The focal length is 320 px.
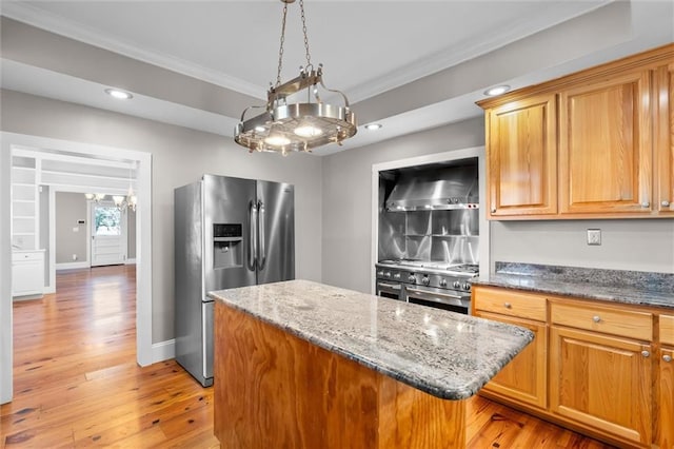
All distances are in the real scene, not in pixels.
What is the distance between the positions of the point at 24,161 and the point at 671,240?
29.3 ft

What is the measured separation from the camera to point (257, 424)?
161cm

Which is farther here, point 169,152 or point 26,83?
point 169,152

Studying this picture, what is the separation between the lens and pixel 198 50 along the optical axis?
2535mm

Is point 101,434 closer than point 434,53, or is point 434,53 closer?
point 101,434

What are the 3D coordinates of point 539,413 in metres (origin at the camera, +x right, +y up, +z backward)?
(1.39, -1.30, -2.23)

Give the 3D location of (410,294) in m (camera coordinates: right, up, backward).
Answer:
(0.77, -0.73, -3.39)

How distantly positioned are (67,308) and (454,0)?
6.64 m

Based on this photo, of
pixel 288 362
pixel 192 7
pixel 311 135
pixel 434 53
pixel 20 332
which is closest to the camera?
pixel 288 362

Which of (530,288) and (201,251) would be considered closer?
(530,288)

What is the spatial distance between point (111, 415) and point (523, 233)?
349 cm

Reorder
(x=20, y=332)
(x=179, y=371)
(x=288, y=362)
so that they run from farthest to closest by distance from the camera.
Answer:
(x=20, y=332) > (x=179, y=371) > (x=288, y=362)

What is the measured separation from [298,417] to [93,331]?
4087 millimetres

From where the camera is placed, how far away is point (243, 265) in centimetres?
308

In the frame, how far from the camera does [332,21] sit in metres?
2.19

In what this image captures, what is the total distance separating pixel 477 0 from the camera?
1.99 m

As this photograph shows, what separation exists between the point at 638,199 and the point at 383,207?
7.73ft

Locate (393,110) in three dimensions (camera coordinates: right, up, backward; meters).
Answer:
(0.53, 1.07, -3.02)

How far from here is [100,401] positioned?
2535 mm

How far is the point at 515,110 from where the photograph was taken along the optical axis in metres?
2.52

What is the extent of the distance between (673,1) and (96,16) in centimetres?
328

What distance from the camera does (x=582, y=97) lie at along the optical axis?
7.24ft

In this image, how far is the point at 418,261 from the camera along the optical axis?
373 centimetres
